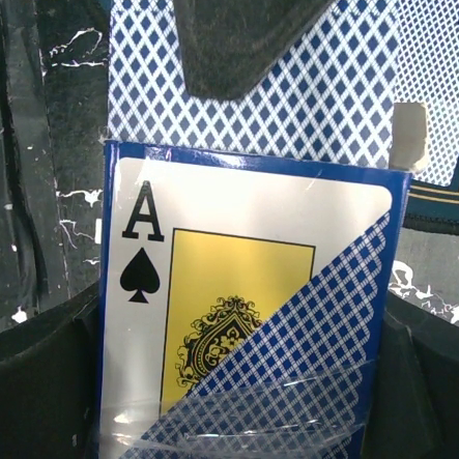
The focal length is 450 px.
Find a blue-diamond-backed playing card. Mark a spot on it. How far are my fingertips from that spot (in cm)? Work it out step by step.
Where the fingertips would meet: at (235, 272), depth ≈ 14.9 cm
Blue-diamond-backed playing card: at (251, 238), depth ≈ 9.6 cm
Forward = object depth − fingertip depth = 9.6 − 14.9 = -5.3 cm
Right of the fingertips ≈ 0.4 cm
Down from the fingertips ≈ -1.4 cm
Distance = √(forward² + right² + down²) = √((-5.3)² + 0.4² + (-1.4)²) = 5.5 cm
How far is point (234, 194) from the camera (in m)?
0.095
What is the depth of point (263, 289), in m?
0.097
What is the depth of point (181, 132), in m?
0.097
